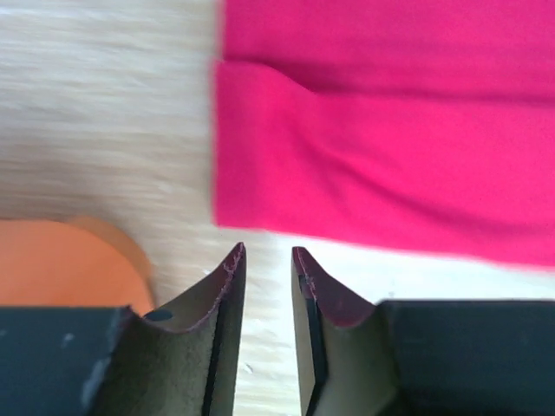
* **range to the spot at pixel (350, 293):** 3.6 inches
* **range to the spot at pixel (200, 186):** 9.0 inches
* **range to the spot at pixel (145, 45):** 7.6 inches
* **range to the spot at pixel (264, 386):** 11.9 inches
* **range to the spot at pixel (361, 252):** 9.3 inches
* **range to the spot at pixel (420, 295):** 9.7 inches
